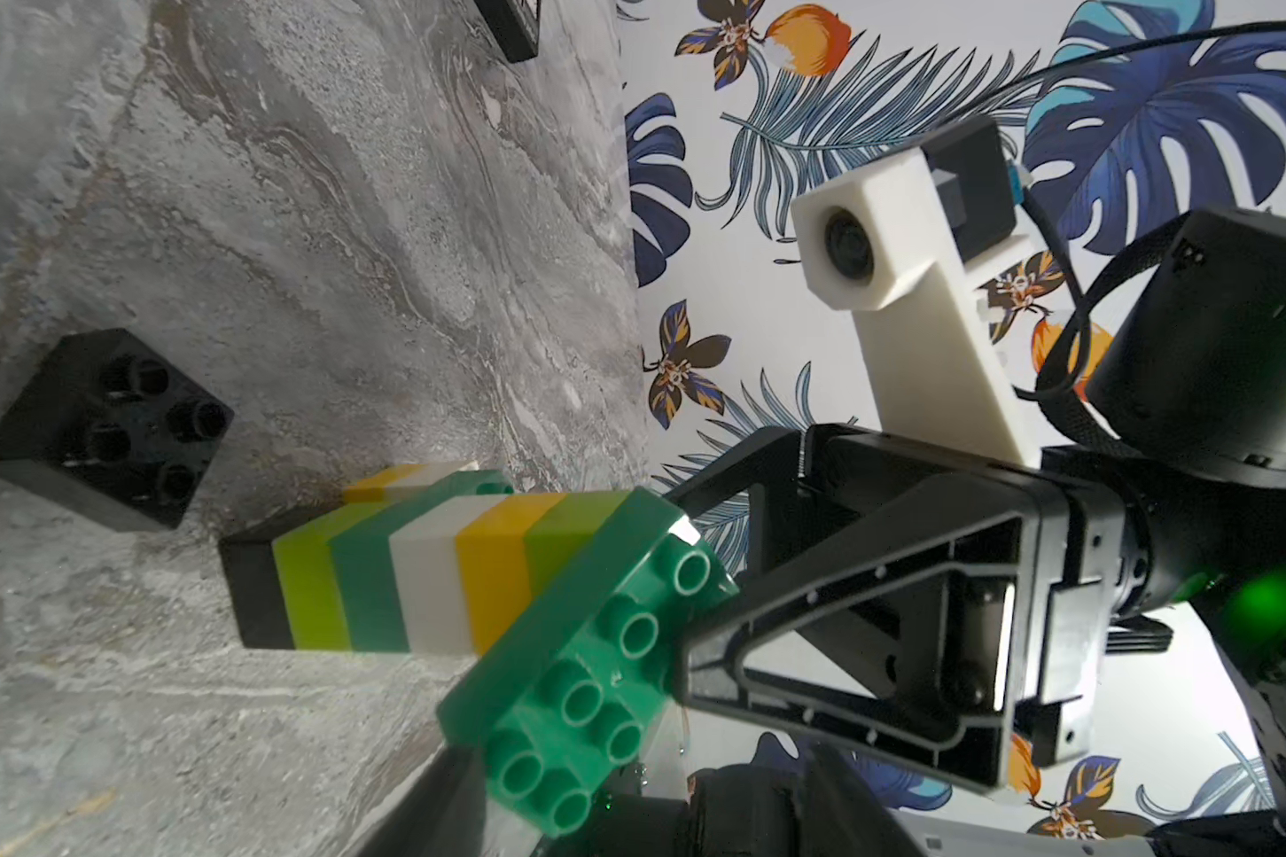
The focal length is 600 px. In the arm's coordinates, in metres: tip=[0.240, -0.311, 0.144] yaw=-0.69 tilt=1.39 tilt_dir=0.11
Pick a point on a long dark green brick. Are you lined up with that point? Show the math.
Long dark green brick: at (588, 668)
Where the gripper would land if lowered straight down: (42, 750)
Error right in the picture ~ 0.015 m
Error up in the picture ~ 0.015 m
Picture right, in the arm's axes = (cos(yaw), sin(yaw)) = (cos(-0.69), sin(-0.69)) = (0.771, -0.637)
Picture up, in the arm's axes = (-sin(yaw), cos(yaw)) = (0.637, 0.771)
Move = error right * picture right + error up * picture up = 0.015 * (0.771, -0.637) + 0.015 * (0.637, 0.771) = (0.021, 0.002) m
Target = tip + move = (0.240, -0.311) + (0.021, 0.002) = (0.261, -0.309) m
Length of the move = sqrt(0.021**2 + 0.002**2) = 0.021 m
Lined up (within 0.02 m)? 0.021 >= 0.02, so no
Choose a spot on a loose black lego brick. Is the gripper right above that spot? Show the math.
Loose black lego brick: at (105, 429)
Where the gripper would land if lowered straight down: (42, 750)
Error right in the picture ~ -0.018 m, ignoring height (the point only appears right of the landing spot because of the viewpoint)
Error up in the picture ~ 0.061 m
Picture right, in the arm's axes = (cos(yaw), sin(yaw)) = (cos(-0.69), sin(-0.69)) = (0.771, -0.637)
Picture up, in the arm's axes = (-sin(yaw), cos(yaw)) = (0.637, 0.771)
Move = error right * picture right + error up * picture up = -0.018 * (0.771, -0.637) + 0.061 * (0.637, 0.771) = (0.025, 0.058) m
Target = tip + move = (0.240, -0.311) + (0.025, 0.058) = (0.265, -0.253) m
Length of the move = sqrt(0.025**2 + 0.058**2) = 0.063 m
Lined up (within 0.02 m)? 0.063 >= 0.02, so no
